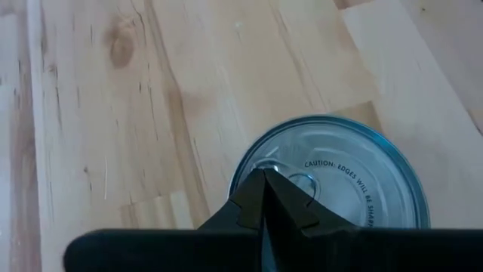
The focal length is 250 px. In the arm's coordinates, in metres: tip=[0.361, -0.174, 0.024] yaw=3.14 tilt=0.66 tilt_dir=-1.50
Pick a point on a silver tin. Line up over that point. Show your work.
Silver tin: at (332, 177)
Where the gripper would land: (264, 188)
Error right in the image: about 0.032 m
Error up in the image: about 0.002 m
Image right, in the arm's axes = (cos(yaw), sin(yaw)) = (cos(3.14), sin(3.14)) = (-1.000, 0.002)
Image up, in the arm's axes = (-sin(yaw), cos(yaw)) = (-0.002, -1.000)
Move = error right * image right + error up * image up = 0.032 * (-1.000, 0.002) + 0.002 * (-0.002, -1.000) = (-0.032, -0.002) m
New position = tip + move = (0.361, -0.174) + (-0.032, -0.002) = (0.329, -0.176) m
Length of the move = sqrt((-0.032)^2 + (-0.002)^2) = 0.032 m
Lined up before moving (within 0.02 m)? 0.032 >= 0.02, so no
